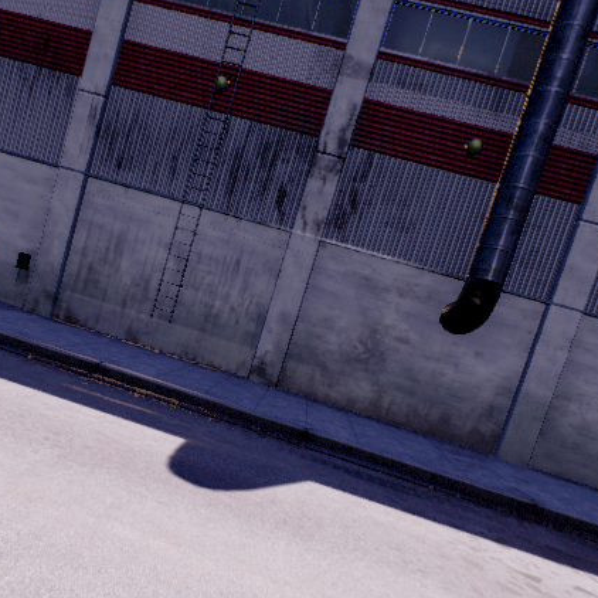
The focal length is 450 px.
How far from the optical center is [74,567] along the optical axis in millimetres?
3427

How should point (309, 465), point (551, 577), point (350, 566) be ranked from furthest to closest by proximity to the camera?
point (309, 465), point (551, 577), point (350, 566)

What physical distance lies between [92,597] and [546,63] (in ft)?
50.0

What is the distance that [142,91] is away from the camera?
598 inches

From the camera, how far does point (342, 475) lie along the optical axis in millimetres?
8291

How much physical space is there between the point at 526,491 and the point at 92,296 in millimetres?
13707

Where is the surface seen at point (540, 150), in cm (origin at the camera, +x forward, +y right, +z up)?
(1290, 614, 370)

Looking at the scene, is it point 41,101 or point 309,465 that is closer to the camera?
point 309,465

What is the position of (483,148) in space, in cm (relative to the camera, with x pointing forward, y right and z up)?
(1483, 544, 440)

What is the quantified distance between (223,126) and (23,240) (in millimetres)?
7748

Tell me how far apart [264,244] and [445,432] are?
825 centimetres

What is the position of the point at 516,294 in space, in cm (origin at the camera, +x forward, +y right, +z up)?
(1428, 638, 4)

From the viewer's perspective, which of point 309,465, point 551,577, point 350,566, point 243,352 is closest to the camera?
point 350,566

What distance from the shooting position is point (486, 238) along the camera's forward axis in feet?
42.5

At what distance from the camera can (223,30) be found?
15.2 metres

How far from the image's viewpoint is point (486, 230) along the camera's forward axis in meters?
13.0

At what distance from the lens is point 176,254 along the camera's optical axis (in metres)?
14.8

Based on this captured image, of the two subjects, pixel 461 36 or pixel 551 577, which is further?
pixel 461 36

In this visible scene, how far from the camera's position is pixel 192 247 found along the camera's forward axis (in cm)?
1484

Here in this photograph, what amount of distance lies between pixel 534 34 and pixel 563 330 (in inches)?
346

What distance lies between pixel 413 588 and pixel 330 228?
11.2 meters

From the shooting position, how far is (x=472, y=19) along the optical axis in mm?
15169

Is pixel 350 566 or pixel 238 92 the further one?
pixel 238 92
